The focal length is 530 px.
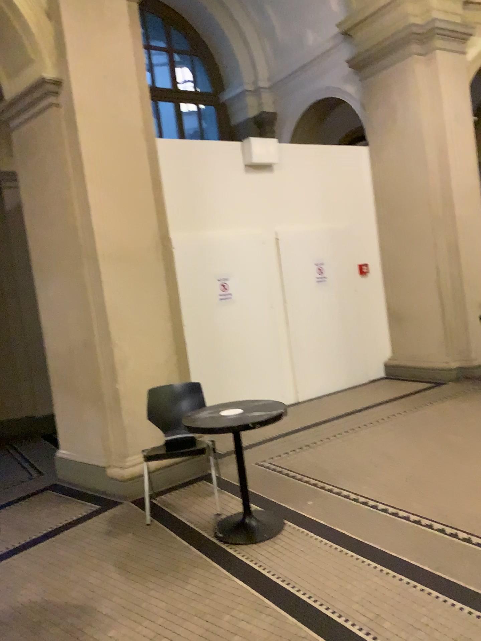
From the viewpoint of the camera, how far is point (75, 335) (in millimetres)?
4332

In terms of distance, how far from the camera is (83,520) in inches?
145

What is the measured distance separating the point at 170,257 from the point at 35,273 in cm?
116

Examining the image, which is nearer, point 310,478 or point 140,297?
point 310,478

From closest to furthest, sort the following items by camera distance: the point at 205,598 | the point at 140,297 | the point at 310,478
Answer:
the point at 205,598 < the point at 310,478 < the point at 140,297

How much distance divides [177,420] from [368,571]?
1.75 meters

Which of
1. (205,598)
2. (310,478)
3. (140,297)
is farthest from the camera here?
(140,297)

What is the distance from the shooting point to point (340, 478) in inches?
152

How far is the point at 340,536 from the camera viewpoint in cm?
301

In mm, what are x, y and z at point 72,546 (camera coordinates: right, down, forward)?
(-1038, 1447, 3316)

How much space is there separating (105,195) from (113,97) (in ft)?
2.53

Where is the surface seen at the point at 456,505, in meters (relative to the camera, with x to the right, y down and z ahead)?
(1.30, 1.16, 3.20)

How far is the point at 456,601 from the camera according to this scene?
7.61ft

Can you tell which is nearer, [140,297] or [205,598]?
[205,598]

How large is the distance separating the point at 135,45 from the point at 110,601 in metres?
3.92

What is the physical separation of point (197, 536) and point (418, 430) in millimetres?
2366

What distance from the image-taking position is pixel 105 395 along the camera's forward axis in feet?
13.6

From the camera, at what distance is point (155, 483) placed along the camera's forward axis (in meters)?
4.11

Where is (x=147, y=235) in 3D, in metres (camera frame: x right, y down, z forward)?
(-0.73, -0.62, 4.26)

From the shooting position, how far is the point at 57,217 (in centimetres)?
429

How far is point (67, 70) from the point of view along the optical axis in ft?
13.0

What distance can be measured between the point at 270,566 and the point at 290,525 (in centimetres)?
43
